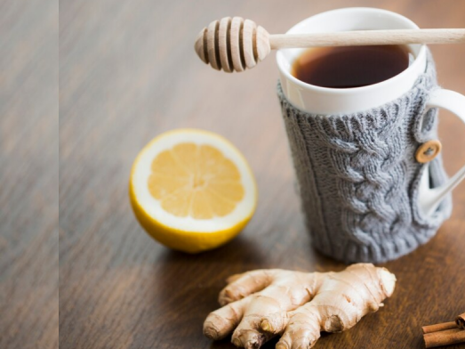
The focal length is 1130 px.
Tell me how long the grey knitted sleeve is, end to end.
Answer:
around 4.5 in
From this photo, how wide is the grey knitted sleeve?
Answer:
around 3.1 in
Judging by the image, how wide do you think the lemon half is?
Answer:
around 2.7 in
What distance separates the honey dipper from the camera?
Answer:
around 21.6 in
